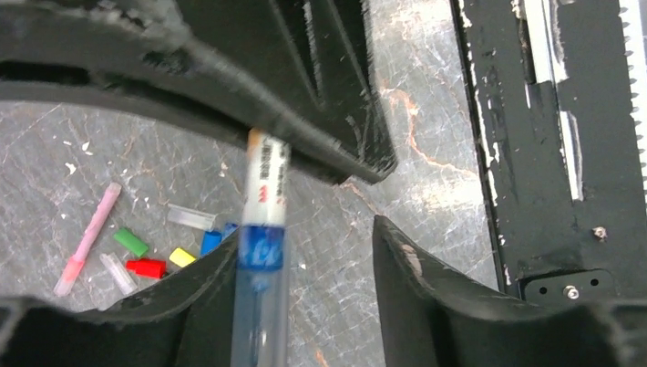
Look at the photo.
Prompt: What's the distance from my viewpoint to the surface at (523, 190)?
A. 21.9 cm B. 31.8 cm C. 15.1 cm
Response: B

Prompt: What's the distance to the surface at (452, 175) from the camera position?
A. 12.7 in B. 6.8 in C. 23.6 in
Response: A

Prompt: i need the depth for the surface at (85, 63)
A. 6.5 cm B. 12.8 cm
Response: A

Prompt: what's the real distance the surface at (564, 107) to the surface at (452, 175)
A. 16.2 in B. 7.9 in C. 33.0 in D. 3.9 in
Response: D

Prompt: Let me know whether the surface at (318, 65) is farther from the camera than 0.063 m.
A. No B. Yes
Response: B

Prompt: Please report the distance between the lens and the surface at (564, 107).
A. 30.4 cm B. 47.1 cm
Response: A

